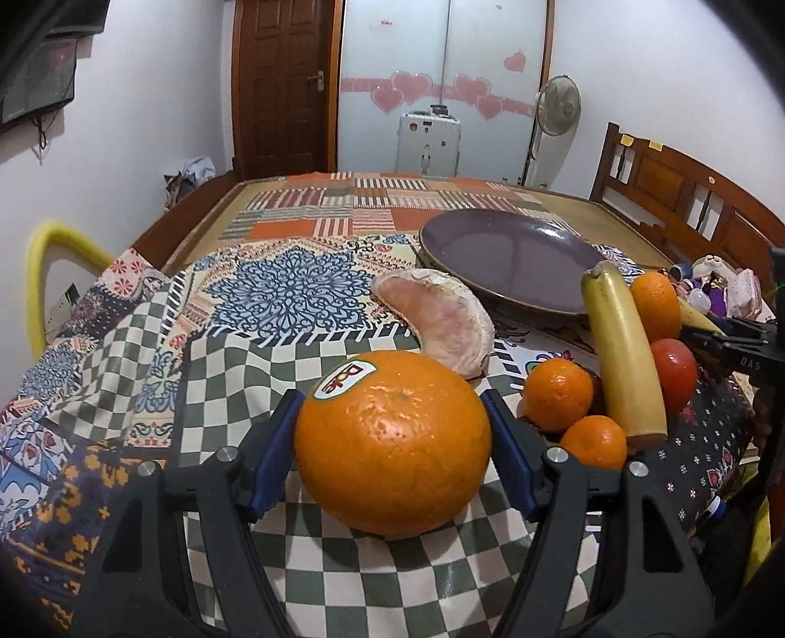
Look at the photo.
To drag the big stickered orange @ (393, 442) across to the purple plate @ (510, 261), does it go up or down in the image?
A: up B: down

A

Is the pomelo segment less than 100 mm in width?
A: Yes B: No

A

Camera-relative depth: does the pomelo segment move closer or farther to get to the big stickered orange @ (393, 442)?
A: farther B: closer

B

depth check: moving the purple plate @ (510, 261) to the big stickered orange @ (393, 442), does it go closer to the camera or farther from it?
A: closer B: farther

A

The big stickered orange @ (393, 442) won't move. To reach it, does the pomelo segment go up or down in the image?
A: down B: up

A

